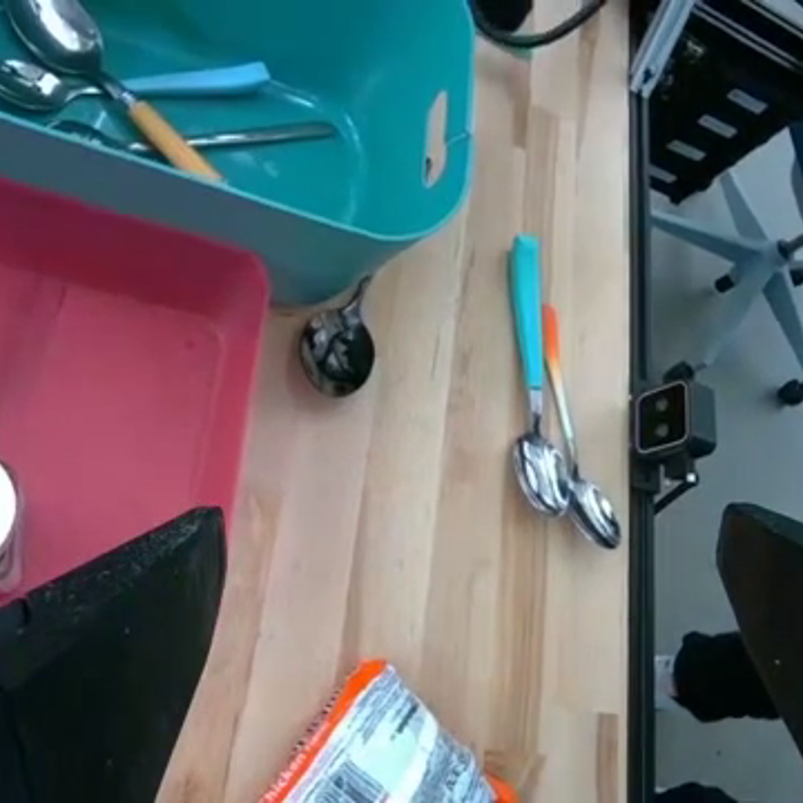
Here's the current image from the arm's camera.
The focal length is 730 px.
Question: Determine the lateral and vertical displacement of the end effector required to align it with the food packet at (375, 755) in the tool frame.
A: right 2.6cm, then down 20.4cm
B: left 2.6cm, then down 20.4cm
C: right 2.6cm, then up 20.4cm
D: left 2.6cm, then up 20.4cm
Answer: B: left 2.6cm, then down 20.4cm

Question: Give the along-axis distance from the fingertip plane to the food packet at (375, 755).
A: 27.9cm
B: 15.7cm
Answer: B: 15.7cm

